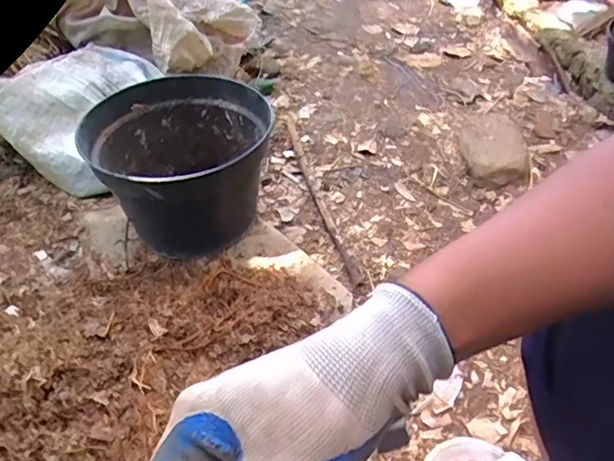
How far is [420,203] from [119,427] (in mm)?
682

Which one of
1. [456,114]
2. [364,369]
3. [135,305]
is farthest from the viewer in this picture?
[456,114]

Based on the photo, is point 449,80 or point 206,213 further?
point 449,80

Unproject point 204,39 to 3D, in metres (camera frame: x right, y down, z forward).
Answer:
(-0.249, -0.463, 1.191)

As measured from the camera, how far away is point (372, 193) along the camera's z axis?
3.308 ft

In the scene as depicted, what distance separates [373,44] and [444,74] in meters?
0.257

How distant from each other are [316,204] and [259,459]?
2.593 ft

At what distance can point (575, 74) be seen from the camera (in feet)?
4.000

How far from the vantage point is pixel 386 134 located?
3.757 ft

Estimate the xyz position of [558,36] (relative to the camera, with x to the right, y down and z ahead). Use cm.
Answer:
(66.1, -51.2, 129.2)

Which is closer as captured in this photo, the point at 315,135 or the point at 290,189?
the point at 290,189

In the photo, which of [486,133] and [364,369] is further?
[486,133]

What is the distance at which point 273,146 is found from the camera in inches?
44.29

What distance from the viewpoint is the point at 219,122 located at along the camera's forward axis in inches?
38.00

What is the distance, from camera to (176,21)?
3.708ft

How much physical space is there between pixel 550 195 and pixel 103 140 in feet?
2.626

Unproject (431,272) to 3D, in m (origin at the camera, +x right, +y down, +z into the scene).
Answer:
(0.061, 0.020, 0.239)

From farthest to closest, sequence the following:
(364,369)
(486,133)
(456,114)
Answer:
1. (456,114)
2. (486,133)
3. (364,369)

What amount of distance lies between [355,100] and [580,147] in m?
0.534

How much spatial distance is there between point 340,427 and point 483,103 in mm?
1191

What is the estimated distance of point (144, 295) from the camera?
80.4cm

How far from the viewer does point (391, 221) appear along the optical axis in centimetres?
95.4

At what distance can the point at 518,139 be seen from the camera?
1.101m
